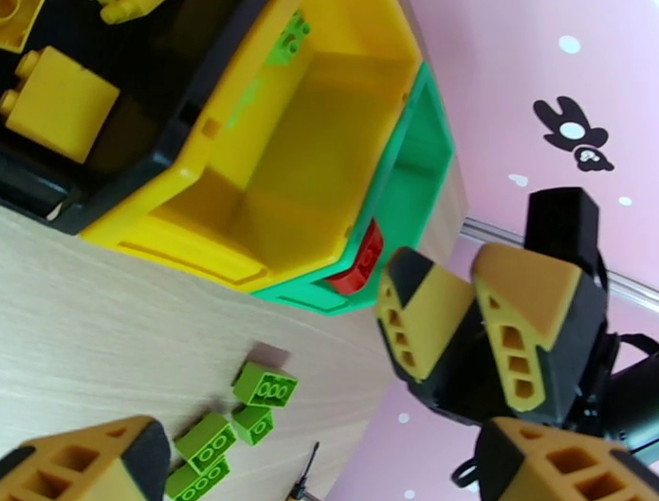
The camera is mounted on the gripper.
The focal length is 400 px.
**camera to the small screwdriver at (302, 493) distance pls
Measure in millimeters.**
512 mm

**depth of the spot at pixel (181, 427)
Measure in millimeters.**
271 mm

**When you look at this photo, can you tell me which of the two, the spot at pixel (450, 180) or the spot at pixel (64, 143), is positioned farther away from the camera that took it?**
The spot at pixel (450, 180)

